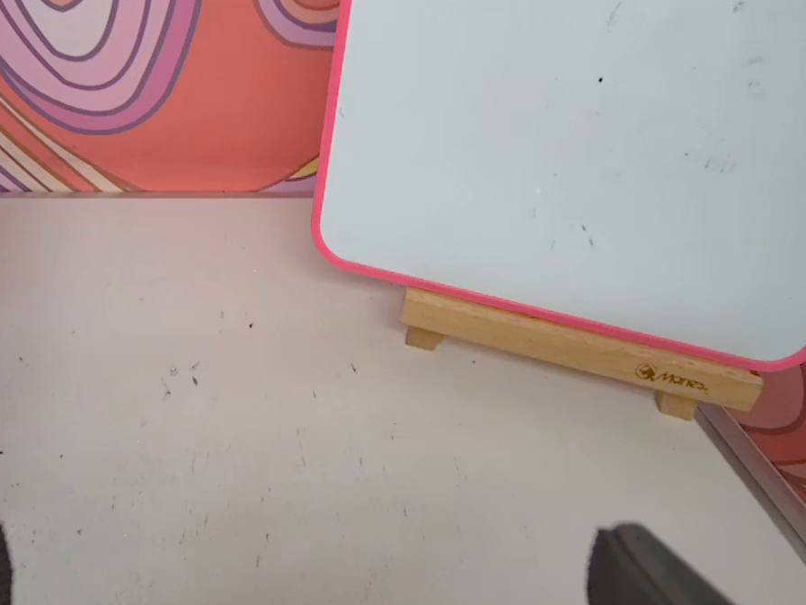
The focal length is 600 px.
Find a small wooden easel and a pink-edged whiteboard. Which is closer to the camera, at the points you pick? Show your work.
Small wooden easel: pixel (578, 350), depth ≈ 34.6 cm
Pink-edged whiteboard: pixel (690, 4), depth ≈ 28.1 cm
Compare the depths: 28.1 < 34.6
Answer: pink-edged whiteboard
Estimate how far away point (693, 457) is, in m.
0.360
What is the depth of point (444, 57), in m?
0.312
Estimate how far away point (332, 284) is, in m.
0.443
